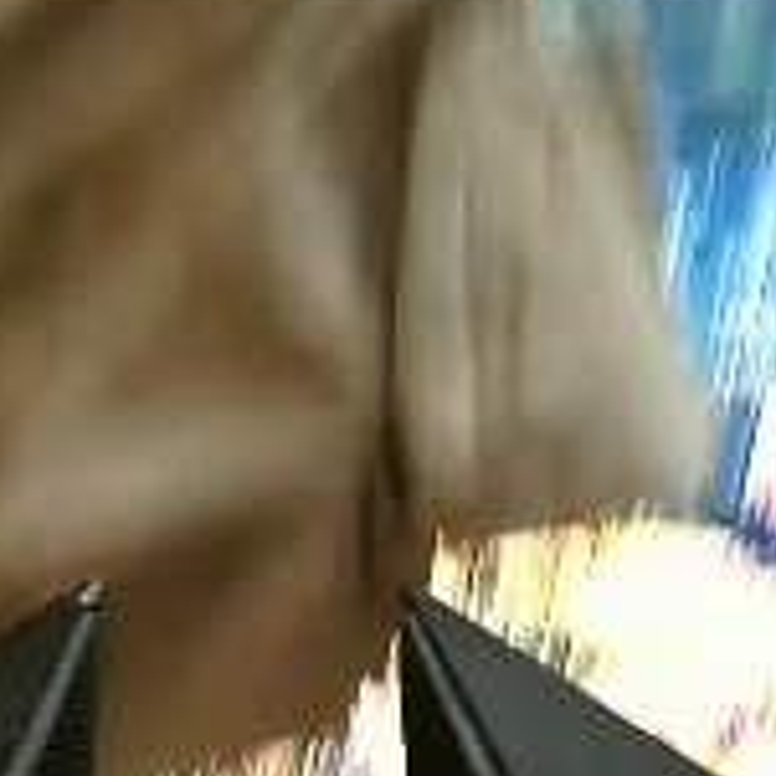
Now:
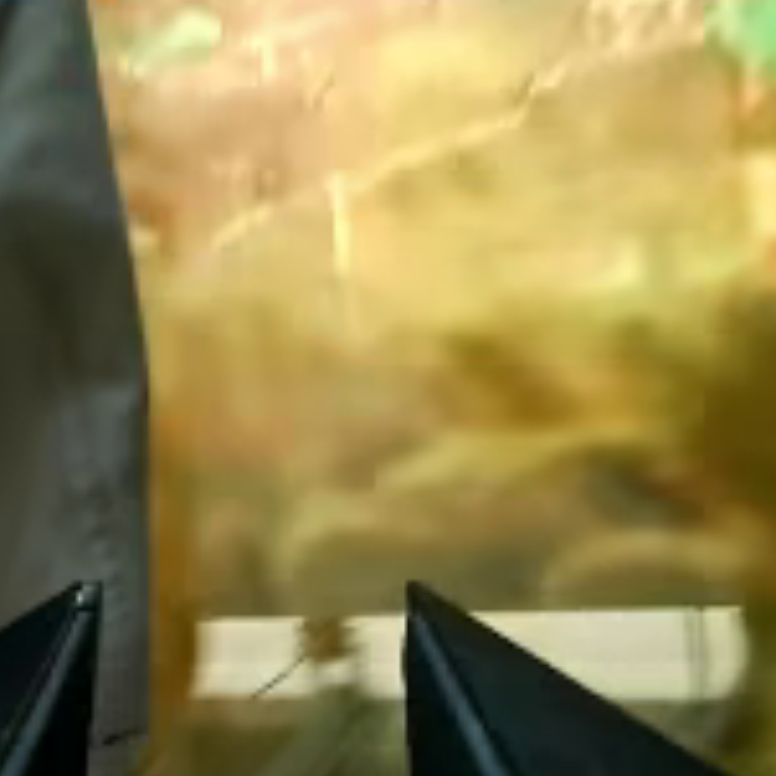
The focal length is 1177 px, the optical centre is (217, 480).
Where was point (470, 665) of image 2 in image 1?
on the gripper
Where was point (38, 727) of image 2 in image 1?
on the gripper
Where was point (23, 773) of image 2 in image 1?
on the gripper
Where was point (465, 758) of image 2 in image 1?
on the gripper
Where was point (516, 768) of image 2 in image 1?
on the gripper
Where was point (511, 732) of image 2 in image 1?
on the gripper
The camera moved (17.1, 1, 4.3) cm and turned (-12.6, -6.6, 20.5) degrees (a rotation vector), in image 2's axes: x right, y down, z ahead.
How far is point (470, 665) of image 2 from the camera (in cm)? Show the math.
Same point in image 1: it moves with the camera, so can't triangulate
Depth ≈ 13.5 cm
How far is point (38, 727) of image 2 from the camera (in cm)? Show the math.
Same point in image 1: it moves with the camera, so can't triangulate
Depth ≈ 13.2 cm
